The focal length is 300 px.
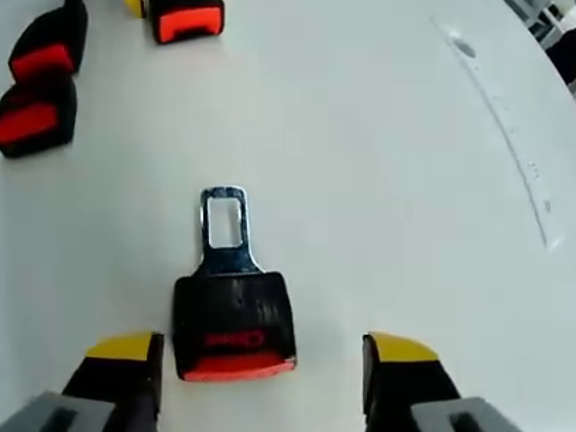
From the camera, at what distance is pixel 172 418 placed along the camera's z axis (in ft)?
0.368

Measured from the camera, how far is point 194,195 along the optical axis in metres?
0.148

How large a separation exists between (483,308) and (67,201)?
10.94 inches

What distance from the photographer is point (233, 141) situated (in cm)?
16.3

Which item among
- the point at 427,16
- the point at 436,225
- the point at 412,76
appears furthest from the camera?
the point at 427,16

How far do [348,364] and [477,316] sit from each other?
11.0 cm

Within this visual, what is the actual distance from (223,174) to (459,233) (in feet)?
0.541

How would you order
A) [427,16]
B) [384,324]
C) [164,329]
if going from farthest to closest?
[427,16], [384,324], [164,329]

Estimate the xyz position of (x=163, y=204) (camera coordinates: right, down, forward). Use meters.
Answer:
(-0.063, -0.006, 0.142)

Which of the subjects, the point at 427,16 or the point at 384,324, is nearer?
the point at 384,324

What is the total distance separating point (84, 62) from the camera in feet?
0.503

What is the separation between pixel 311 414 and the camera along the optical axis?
0.130 metres

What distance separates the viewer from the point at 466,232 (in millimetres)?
192

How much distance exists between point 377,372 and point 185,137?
0.147m

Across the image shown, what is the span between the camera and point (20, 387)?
8.9 centimetres

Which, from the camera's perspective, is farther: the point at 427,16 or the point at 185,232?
the point at 427,16

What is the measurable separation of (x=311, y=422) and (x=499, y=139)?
0.298m

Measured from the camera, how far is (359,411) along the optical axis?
0.136m

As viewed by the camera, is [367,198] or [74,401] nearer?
[74,401]

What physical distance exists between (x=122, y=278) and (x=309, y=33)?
224 mm

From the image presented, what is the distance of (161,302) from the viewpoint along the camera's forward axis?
12.8 centimetres

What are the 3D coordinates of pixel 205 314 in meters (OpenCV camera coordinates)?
(-0.032, 0.039, 0.110)

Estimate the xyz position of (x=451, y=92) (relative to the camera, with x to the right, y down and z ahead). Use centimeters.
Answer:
(16.2, -11.5, 24.1)
